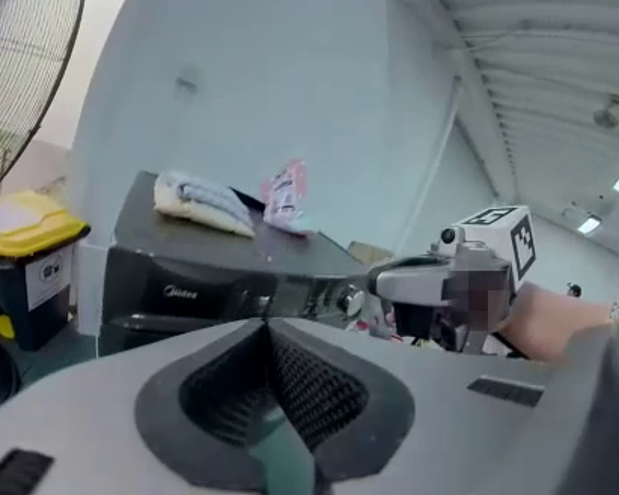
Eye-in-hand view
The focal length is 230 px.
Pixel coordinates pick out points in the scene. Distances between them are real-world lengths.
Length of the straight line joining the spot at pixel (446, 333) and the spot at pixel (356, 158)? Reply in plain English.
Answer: distance from the spot at pixel (446, 333) to the spot at pixel (356, 158) is roughly 1299 millimetres
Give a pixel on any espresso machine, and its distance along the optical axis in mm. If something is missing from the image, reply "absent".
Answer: absent
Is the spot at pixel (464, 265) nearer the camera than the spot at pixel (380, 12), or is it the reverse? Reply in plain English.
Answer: Between the spot at pixel (464, 265) and the spot at pixel (380, 12), the one that comes first in depth is the spot at pixel (464, 265).
